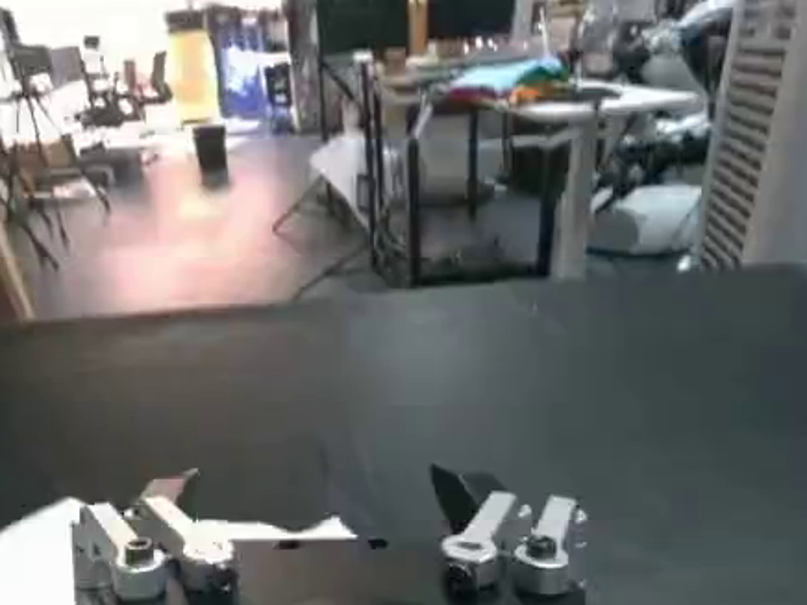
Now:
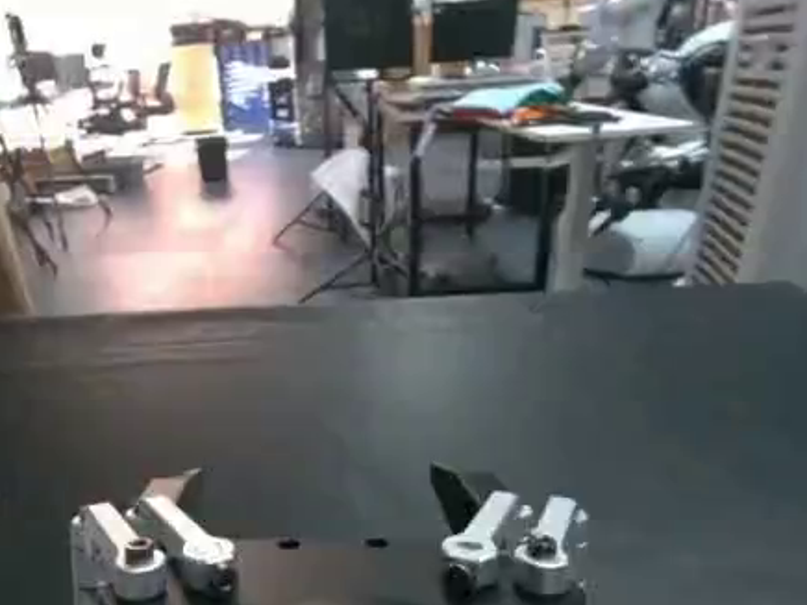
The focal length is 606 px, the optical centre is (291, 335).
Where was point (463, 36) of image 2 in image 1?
[461, 12]
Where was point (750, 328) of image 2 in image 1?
[756, 314]
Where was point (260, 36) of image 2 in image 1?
[255, 20]
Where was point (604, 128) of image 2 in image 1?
[605, 105]
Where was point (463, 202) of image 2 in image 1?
[464, 183]
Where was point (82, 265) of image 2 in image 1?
[82, 260]
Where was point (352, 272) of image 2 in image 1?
[353, 259]
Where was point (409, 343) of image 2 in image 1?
[402, 339]
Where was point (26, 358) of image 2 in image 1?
[12, 365]
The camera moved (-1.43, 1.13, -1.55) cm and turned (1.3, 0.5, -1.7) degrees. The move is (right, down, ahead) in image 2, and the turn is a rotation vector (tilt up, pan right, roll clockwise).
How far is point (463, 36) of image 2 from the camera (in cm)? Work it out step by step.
Match in image 1: (461, 12)
Lens distortion: small
Without the rotation = (461, 12) rotated by (-1.3, -0.5, 1.7) degrees = (463, 35)
Parallax in y = 35 − 36 = -1 px, too small to triangulate
Estimated depth ≈ 412.8 cm
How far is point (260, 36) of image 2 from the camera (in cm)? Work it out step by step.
Match in image 1: (255, 20)
Lens distortion: small
Without the rotation = (255, 20) rotated by (-1.3, -0.5, 1.7) degrees = (259, 36)
Parallax in x = 259 − 260 = -1 px, too small to triangulate
Estimated depth ≈ 611.0 cm
